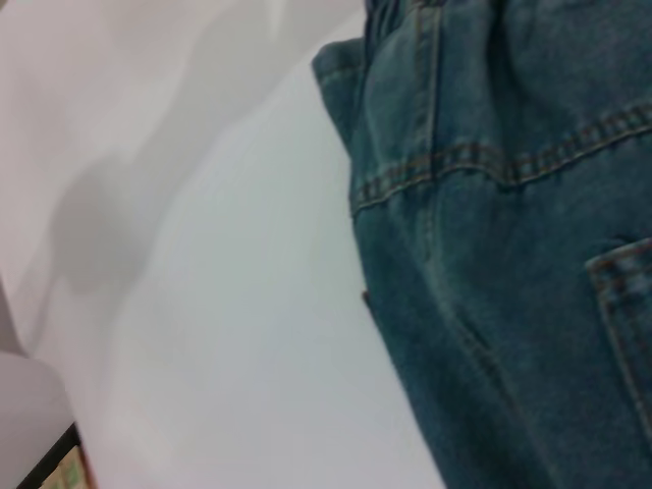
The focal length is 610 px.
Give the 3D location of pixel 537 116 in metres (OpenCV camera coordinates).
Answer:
(0.066, -0.042, 0.202)

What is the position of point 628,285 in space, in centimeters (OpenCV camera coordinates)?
(8.1, 1.1, 17.1)

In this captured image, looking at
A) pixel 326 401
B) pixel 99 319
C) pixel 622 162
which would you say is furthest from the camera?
pixel 99 319

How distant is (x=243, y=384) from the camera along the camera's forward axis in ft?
0.992

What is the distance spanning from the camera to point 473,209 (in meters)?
0.187

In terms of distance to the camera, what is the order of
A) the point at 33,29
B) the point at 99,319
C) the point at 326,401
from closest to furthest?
the point at 326,401, the point at 99,319, the point at 33,29

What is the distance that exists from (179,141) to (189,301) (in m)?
0.113

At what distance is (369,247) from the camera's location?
232mm

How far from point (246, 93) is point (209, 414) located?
0.190m

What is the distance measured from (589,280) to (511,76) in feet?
0.248

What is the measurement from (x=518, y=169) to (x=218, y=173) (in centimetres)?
20.9

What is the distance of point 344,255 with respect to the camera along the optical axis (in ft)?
0.968

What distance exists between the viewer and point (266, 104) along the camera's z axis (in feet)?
1.193

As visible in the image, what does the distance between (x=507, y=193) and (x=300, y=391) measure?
13.9cm

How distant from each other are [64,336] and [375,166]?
0.264 meters

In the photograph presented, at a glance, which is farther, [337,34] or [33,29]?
[33,29]

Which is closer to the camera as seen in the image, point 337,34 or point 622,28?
point 622,28

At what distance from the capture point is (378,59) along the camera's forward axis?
0.787ft

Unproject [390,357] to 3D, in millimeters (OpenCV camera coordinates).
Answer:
(21, 40, 223)

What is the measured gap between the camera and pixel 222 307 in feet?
1.073

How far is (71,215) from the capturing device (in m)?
0.434

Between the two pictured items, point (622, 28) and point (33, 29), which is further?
point (33, 29)

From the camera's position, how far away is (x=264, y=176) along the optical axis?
344 mm
